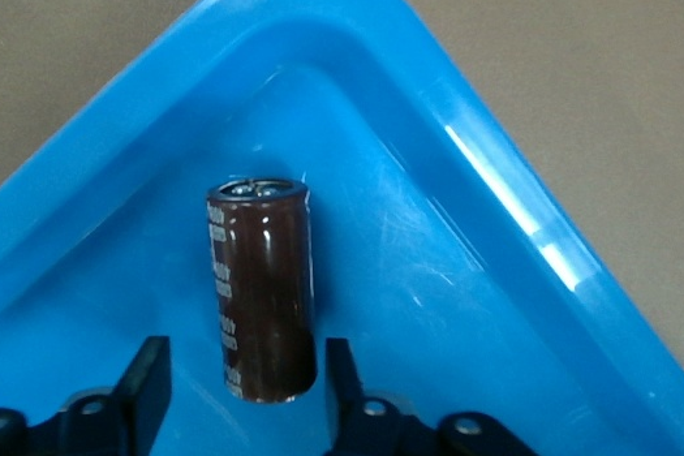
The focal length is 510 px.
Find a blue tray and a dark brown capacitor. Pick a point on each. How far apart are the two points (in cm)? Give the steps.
Blue tray: pixel (117, 151), depth: about 12.7 cm
Dark brown capacitor: pixel (262, 287), depth: about 13.5 cm
Difference across the image: about 5.1 cm
Depth difference = 13.5 - 12.7 = 0.8 cm
Distance = sqrt(difference across the image^2 + depth difference^2) = sqrt(5.1^2 + 0.8^2) = 5.2 cm
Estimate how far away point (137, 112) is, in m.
0.124
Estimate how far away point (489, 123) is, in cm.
12.5
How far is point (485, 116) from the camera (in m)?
0.124
